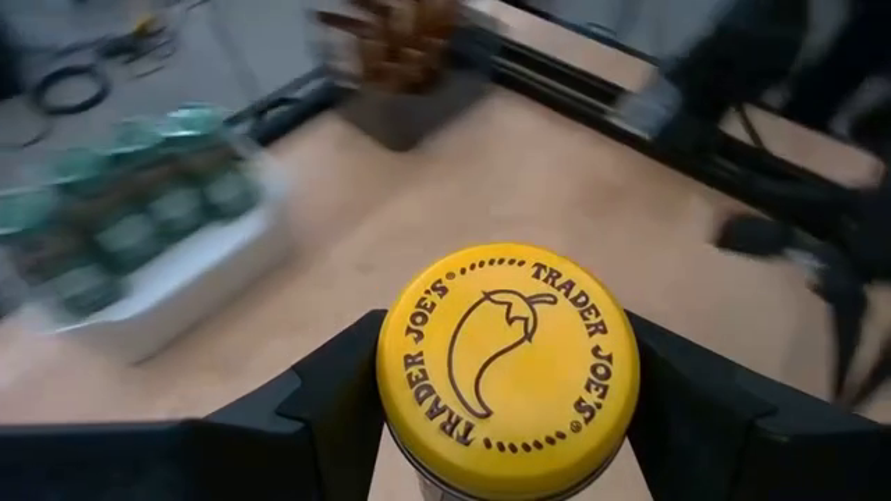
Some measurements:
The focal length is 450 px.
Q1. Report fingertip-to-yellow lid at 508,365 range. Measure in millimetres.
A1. 33

